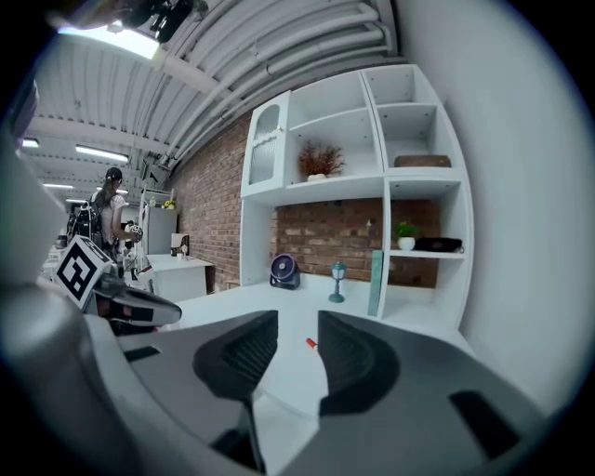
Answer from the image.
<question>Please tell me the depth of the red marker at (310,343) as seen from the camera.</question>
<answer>Somewhere near 324 millimetres.</answer>
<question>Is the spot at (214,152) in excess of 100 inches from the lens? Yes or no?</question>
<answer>no</answer>
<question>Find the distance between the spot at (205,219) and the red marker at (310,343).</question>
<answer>roughly 1760 millimetres</answer>
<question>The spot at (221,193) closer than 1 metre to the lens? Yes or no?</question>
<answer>no</answer>
